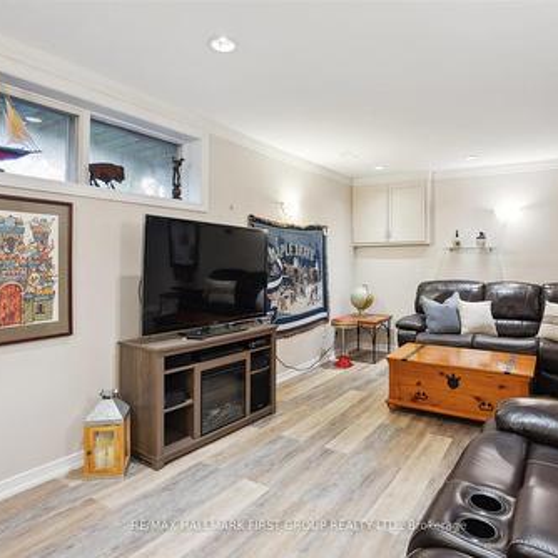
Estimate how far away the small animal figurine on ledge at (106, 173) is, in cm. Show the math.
Endpoints: (88, 172), (125, 177)
True size ≈ 24.7 cm
Size in the image = sqrt((125 - 88)^2 + (177 - 172)^2) = 37 px
Focal length ≈ 410 px
Distance from the camera = focal length * true size / size in the image = 410 * 24.7 / 37 = 273.7 cm
